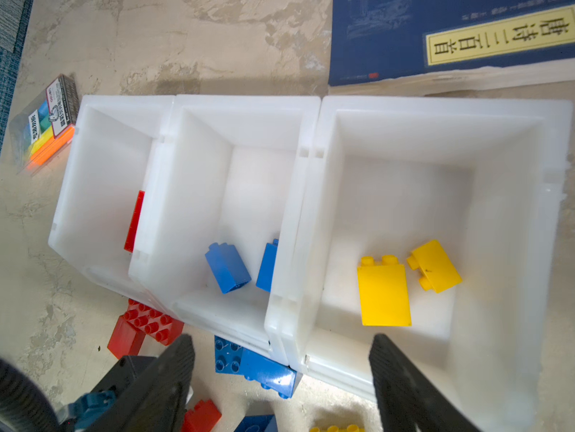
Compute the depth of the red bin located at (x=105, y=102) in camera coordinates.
0.22 m
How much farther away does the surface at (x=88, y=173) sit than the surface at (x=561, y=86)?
0.07 m
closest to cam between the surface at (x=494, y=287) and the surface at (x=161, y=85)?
the surface at (x=494, y=287)
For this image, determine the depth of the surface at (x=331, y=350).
0.18 m
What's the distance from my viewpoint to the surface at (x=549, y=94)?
0.18 m
